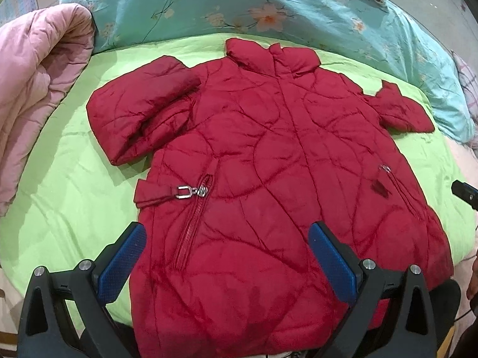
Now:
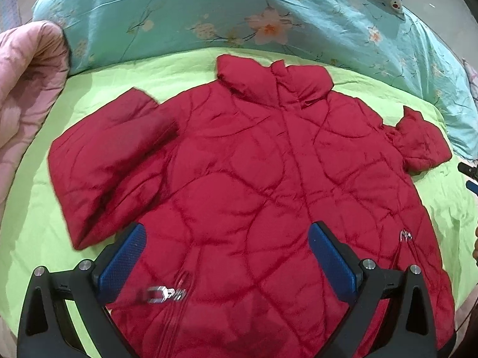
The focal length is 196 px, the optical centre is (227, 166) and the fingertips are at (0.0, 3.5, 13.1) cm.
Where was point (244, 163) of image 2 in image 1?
[249, 107]
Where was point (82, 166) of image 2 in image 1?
[128, 100]
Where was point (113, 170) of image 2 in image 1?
[154, 102]
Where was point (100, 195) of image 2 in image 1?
[142, 119]
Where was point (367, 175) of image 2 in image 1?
[346, 122]
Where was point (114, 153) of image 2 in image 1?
[154, 92]
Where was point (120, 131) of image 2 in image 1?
[158, 80]
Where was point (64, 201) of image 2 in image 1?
[107, 129]
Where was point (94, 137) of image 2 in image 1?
[137, 84]
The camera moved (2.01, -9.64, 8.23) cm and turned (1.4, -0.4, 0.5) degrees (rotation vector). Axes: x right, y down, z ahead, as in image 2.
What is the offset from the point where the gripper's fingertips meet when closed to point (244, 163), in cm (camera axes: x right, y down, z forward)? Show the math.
Same point in image 1: (249, 107)
Lens distortion: too large to triangulate
Depth by eye ≈ 26.3 cm
Right of the camera = (x - centre x) * depth / focal length = (244 - 227) * 26.3 / 196 = 2.3 cm
Down from the camera = (y - centre y) * depth / focal length = (163 - 166) * 26.3 / 196 = -0.4 cm
From the fingertips = (right, down, depth) - fingertips = (2.3, -0.4, 26.3) - (0.0, 3.5, 13.1) = (2.3, -3.9, 13.2) cm
Between the fingers? no
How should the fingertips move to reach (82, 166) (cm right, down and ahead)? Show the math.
Same point in image 1: (128, 100)
Lens distortion: too large to triangulate
Depth by eye ≈ 19.2 cm
Right of the camera ≈ -17.7 cm
Down from the camera ≈ 0.0 cm
From the fingertips = (right, down, depth) - fingertips = (-17.7, 0.0, 19.2) - (0.0, 3.5, 13.1) = (-17.7, -3.5, 6.1) cm
Between the fingers? no
